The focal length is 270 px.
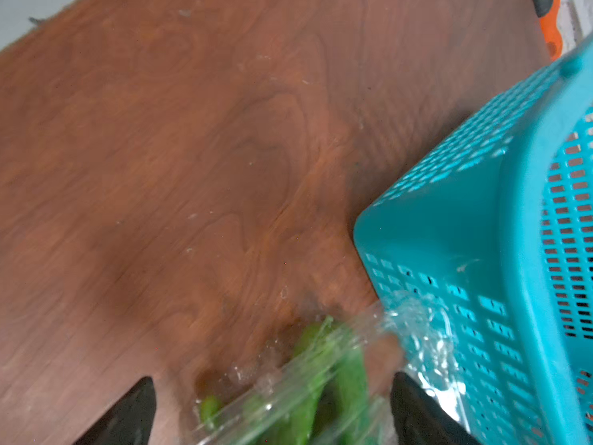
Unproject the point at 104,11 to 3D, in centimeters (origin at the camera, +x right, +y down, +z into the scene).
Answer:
(-8.5, -8.7, 11.3)

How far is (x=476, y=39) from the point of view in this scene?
0.26m

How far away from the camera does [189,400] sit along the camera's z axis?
0.13 meters

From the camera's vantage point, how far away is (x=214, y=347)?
13.3 centimetres

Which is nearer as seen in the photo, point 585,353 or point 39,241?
point 39,241

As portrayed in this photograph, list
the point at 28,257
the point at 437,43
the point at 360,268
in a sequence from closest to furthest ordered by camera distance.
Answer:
the point at 28,257, the point at 360,268, the point at 437,43

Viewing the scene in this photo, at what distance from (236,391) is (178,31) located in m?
0.17

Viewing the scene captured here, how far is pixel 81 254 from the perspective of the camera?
0.10m

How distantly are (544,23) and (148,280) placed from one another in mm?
458

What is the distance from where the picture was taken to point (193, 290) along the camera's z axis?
128mm

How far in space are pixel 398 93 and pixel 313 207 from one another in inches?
4.34

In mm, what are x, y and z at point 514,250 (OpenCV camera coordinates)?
(69, 8, 91)

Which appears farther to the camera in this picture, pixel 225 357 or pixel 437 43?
pixel 437 43

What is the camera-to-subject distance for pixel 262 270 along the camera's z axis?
0.15 meters

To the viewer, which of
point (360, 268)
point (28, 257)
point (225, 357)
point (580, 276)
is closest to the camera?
point (28, 257)

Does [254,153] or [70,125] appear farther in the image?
[254,153]

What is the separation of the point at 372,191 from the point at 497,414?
131mm

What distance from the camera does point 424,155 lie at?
0.22m

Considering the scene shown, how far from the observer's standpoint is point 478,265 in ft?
0.35

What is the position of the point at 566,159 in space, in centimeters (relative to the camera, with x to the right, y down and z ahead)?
(21.3, -4.7, 23.0)

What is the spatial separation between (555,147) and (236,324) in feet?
0.49

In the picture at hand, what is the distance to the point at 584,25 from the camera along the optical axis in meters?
0.35

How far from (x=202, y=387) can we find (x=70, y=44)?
0.16 meters
